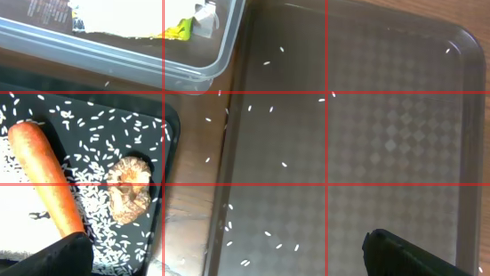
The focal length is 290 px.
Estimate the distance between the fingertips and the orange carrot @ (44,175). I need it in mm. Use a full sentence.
Distance from the claw tips to the orange carrot @ (44,175) is estimated at 242 millimeters.
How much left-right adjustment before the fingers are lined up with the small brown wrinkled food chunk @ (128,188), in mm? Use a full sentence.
The lateral shift required before the jaws line up with the small brown wrinkled food chunk @ (128,188) is 97 millimeters left.
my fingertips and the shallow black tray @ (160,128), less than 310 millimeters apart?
yes
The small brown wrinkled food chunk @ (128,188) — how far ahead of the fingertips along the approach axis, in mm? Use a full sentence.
Looking down the gripper's axis, the fingertips are behind the small brown wrinkled food chunk @ (128,188) by 160 millimeters.
